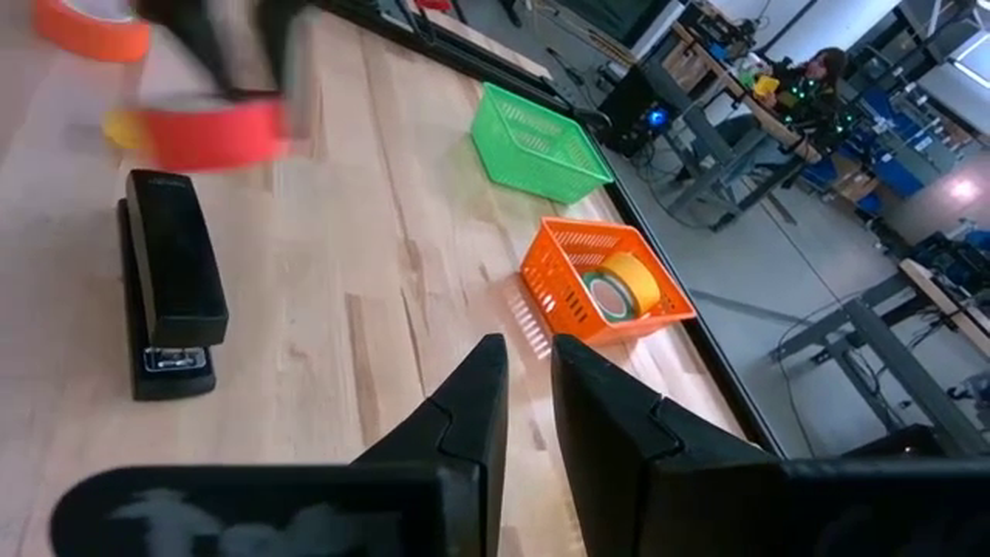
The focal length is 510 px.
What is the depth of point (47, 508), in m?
0.186
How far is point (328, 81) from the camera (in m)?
0.484
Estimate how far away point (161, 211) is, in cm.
24.3
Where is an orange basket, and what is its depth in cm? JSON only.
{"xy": [573, 311], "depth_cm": 40.8}
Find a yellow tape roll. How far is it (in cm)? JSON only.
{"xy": [621, 263], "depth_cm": 47.5}
